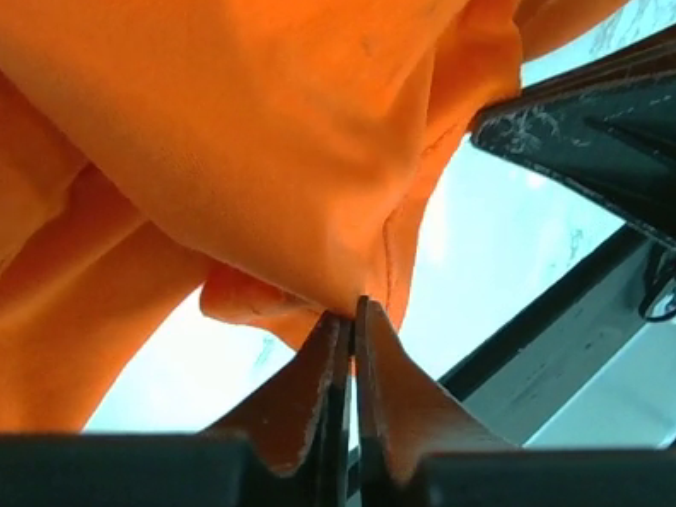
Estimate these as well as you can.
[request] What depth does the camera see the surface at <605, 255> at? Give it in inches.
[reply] 17.0 inches
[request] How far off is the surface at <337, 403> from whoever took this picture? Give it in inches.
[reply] 3.6 inches
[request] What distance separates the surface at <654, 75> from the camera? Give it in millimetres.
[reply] 187 millimetres
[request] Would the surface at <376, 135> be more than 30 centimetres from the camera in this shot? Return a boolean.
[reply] false
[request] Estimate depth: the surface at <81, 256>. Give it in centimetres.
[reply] 14.9 centimetres
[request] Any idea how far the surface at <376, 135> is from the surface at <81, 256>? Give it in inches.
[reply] 2.9 inches
